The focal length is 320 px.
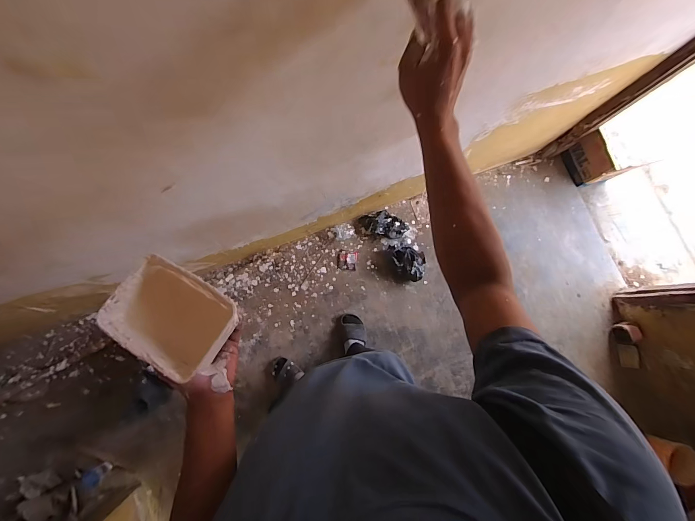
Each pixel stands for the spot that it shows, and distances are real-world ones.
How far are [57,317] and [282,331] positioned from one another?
0.851 meters

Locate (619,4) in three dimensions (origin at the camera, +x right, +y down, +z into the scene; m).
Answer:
(0.537, -0.506, 0.623)

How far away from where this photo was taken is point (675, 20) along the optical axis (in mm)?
778

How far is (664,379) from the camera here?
1.411m

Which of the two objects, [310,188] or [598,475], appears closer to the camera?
[598,475]

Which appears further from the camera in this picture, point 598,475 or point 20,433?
point 20,433

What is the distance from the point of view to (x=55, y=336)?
1303 millimetres

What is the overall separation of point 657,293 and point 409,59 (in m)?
1.659

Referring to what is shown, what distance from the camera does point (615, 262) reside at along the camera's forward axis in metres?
1.633

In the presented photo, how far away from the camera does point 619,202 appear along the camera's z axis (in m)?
1.727

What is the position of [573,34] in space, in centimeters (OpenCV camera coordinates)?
(48.4, -48.5, 67.7)

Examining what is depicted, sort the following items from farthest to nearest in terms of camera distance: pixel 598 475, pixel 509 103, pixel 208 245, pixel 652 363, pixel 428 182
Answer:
pixel 652 363 → pixel 208 245 → pixel 509 103 → pixel 428 182 → pixel 598 475

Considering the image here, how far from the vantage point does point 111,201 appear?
617 mm

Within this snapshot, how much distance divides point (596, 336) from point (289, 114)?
173.4cm

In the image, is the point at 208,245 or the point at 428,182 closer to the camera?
the point at 428,182

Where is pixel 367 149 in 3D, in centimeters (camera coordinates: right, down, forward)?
(5.6, -31.3, 89.3)

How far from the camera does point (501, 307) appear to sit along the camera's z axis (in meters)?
0.363

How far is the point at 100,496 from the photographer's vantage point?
1179 mm

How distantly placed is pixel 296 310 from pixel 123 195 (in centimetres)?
91.5

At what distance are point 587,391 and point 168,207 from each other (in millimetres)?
805

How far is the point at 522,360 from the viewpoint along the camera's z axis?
297 mm

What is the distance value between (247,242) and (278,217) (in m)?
0.202

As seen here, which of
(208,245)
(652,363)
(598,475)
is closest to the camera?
(598,475)
